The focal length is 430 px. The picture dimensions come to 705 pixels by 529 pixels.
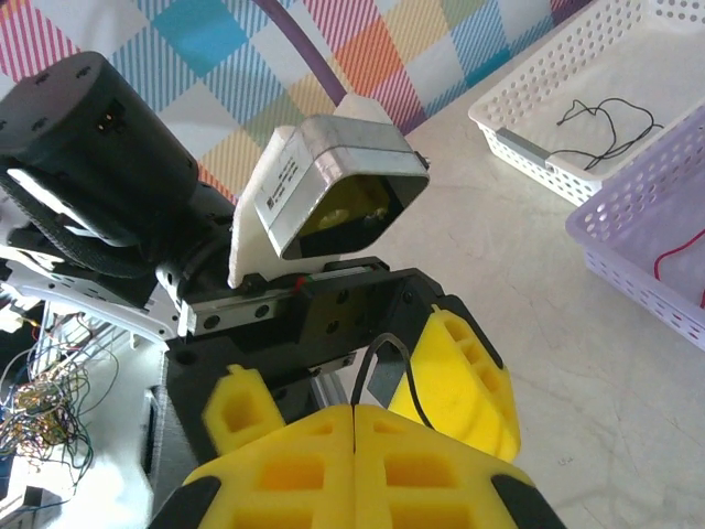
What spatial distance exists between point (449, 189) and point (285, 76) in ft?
0.954

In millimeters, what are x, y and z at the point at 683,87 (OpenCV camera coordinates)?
(393, -209, 502)

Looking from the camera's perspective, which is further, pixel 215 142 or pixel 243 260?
pixel 215 142

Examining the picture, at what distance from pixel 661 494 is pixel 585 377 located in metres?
0.101

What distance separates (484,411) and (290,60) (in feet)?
1.939

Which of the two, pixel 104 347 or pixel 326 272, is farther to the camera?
pixel 104 347

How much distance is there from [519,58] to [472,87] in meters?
0.082

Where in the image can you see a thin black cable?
[407, 359]

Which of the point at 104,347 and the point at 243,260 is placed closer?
the point at 243,260

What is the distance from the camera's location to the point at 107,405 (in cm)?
71.5

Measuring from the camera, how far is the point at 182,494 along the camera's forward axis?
60 millimetres

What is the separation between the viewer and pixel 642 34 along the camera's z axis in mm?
569

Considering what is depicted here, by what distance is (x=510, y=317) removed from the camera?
463mm

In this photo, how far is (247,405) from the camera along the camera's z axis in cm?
12.0

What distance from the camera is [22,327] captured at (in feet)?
3.616

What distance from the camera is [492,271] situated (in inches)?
19.78

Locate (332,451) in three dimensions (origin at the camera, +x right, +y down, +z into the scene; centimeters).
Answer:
(-0.3, 3.0, 7.1)

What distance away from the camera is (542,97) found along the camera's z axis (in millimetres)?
579
